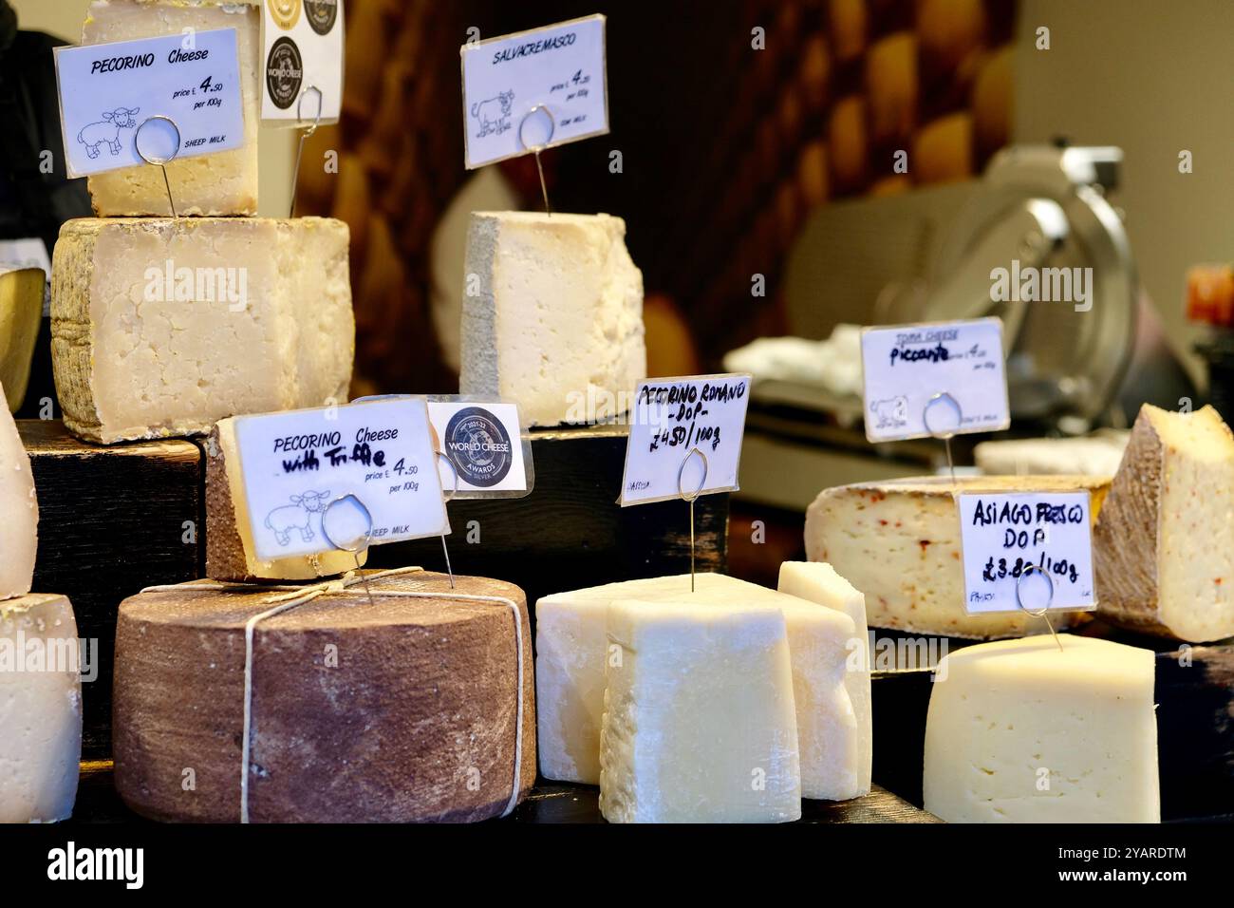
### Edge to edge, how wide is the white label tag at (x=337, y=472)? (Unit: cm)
Roughly 9.6cm

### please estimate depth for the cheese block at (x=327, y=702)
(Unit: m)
Roughly 1.049m

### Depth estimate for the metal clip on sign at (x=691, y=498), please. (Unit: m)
Roughly 1.218m

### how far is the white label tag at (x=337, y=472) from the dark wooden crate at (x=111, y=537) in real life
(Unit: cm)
Roughly 17.1cm

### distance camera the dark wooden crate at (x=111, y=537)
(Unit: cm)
Roughly 119.4cm

